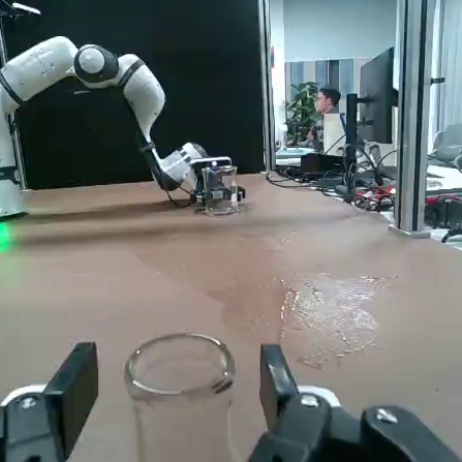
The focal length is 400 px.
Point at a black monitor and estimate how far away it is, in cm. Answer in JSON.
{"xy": [379, 97], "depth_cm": 147.2}
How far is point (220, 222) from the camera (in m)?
0.963
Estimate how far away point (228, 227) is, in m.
0.899
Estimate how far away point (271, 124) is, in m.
1.886
